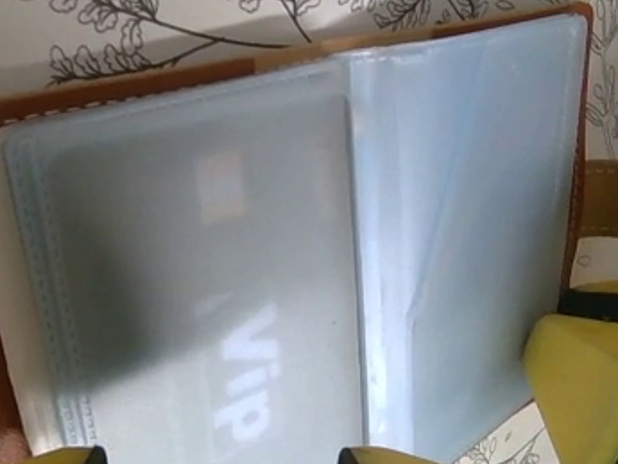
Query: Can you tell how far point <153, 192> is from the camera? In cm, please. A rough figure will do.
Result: about 10 centimeters
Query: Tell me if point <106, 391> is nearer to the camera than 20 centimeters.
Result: yep
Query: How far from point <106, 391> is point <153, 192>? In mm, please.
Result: about 31 millimeters
